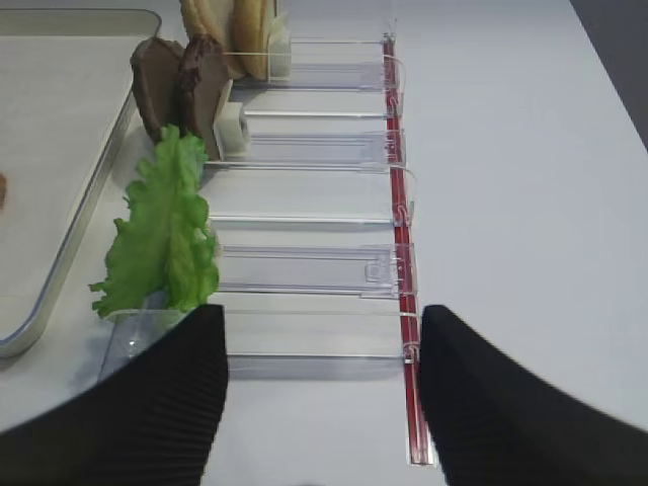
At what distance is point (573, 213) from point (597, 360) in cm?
11.6

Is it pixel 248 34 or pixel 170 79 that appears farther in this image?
pixel 248 34

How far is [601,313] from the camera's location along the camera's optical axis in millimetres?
319

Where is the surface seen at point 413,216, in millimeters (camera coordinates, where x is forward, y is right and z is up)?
(369, 65, 9)

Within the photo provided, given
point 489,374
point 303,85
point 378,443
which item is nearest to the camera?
point 489,374

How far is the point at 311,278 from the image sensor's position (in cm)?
33.7

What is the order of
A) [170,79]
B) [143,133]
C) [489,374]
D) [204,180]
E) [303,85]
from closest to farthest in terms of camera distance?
[489,374], [170,79], [204,180], [143,133], [303,85]

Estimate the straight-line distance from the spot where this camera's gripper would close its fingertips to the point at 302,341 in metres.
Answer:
0.19

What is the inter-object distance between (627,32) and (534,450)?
0.60m

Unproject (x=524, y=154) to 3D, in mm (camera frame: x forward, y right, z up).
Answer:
(408, 162, 60)

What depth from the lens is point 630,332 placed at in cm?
31.1

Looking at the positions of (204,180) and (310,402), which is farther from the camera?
(204,180)

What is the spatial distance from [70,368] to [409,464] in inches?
8.11

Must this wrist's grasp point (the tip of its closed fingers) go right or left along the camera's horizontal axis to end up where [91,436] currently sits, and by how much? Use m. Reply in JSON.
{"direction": "left", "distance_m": 0.030}

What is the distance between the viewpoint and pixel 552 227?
0.36 metres

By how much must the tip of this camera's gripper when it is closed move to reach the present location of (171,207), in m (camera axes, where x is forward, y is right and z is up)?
(0.137, -0.081, 0.036)

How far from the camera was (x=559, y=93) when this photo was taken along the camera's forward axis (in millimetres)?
455

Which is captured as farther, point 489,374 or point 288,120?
point 288,120

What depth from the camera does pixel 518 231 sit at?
359 millimetres

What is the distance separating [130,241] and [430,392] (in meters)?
0.18

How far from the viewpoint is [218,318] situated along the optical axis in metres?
0.11

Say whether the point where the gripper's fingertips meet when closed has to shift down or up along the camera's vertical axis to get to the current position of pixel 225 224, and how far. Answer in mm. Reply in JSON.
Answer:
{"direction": "up", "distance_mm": 28}

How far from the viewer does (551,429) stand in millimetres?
66

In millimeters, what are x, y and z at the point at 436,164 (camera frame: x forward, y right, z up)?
(401, 89, 51)

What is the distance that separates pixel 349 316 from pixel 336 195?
0.10m

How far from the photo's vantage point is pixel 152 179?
241 mm

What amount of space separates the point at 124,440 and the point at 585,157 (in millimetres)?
424
